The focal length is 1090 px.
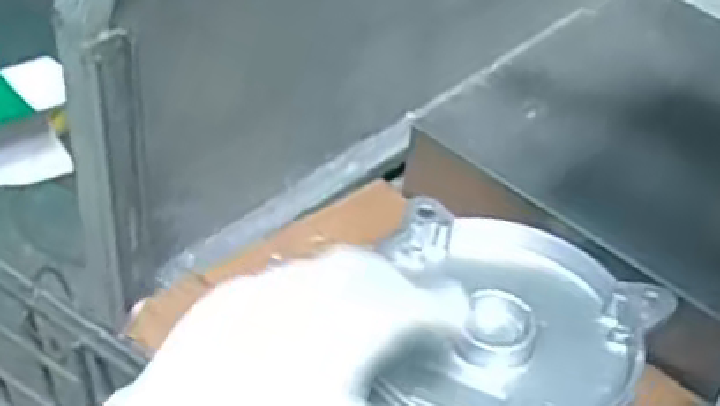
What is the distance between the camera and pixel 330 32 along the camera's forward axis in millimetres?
651

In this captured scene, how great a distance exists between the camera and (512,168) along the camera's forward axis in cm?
65.3

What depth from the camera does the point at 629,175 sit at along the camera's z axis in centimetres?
64.9

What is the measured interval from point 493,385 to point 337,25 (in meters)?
0.256

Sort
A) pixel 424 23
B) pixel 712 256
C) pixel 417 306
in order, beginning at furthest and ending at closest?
pixel 424 23
pixel 712 256
pixel 417 306

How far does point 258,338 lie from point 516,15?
1.484 feet

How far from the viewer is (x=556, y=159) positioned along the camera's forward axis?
0.657 metres

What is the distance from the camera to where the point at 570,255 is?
1.811 feet

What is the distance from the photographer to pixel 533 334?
0.513m

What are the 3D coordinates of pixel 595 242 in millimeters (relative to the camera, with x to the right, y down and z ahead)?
(135, 23, 620)

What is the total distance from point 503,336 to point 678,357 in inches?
5.70

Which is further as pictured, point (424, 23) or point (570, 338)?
point (424, 23)

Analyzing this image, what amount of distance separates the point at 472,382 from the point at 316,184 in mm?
254

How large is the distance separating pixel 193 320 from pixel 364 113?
323mm

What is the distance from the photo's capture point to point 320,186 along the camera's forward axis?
2.350 ft

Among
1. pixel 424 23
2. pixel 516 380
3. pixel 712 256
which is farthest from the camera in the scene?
pixel 424 23

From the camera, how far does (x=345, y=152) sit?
2.419 feet

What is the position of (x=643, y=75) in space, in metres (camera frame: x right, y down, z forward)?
(0.182, -0.082, 0.696)

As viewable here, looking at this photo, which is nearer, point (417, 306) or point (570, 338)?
point (417, 306)

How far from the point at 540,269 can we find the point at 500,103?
162mm

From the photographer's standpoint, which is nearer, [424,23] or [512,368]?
[512,368]

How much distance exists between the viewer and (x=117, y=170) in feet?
1.751

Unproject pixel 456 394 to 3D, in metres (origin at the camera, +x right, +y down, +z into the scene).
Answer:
(0.044, 0.087, 0.488)
